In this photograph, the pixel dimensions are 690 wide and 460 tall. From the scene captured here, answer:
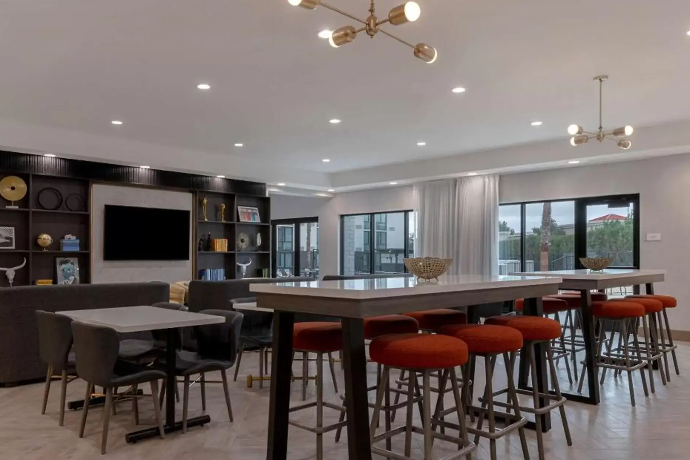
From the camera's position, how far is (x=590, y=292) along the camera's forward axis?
448 cm

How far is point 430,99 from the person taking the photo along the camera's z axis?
5.68m

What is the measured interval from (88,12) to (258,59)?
1358mm

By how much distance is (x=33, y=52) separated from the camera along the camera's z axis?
412cm

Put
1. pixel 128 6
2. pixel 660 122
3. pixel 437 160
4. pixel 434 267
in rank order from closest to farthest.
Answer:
pixel 434 267 → pixel 128 6 → pixel 660 122 → pixel 437 160

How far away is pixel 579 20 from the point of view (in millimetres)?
3914

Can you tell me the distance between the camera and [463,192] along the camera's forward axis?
920cm

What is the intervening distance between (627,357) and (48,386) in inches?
182

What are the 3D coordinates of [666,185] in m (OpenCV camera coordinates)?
(4.25, -0.55, 7.51)

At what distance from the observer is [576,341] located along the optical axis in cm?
664

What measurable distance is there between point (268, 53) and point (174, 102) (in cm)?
177

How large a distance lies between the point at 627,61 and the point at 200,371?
13.9ft

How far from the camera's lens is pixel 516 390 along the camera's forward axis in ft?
9.81

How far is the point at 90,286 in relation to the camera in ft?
14.5

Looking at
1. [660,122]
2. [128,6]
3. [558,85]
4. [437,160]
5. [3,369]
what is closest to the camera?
[128,6]

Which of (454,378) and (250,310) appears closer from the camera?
(454,378)

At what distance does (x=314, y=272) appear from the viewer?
1173 centimetres

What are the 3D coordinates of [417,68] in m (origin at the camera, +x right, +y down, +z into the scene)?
(0.60, -1.37, 4.76)

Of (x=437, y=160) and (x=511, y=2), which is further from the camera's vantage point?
(x=437, y=160)

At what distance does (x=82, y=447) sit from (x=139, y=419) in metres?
0.59

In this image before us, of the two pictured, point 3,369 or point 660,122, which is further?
point 660,122

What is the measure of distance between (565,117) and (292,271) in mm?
7322

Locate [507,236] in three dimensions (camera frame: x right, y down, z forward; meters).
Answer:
(2.67, 0.15, 9.06)
